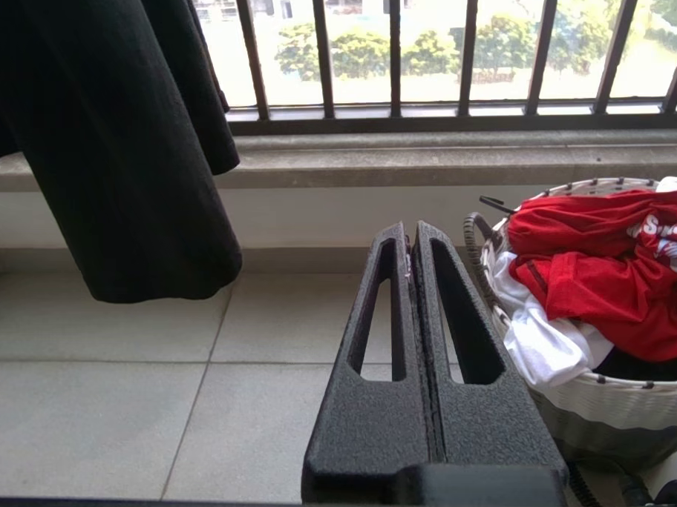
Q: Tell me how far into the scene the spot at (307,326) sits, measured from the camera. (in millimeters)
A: 978
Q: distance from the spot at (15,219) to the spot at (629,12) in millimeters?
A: 1252
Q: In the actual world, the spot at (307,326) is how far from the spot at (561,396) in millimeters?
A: 553
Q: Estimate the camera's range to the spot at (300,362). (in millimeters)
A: 919
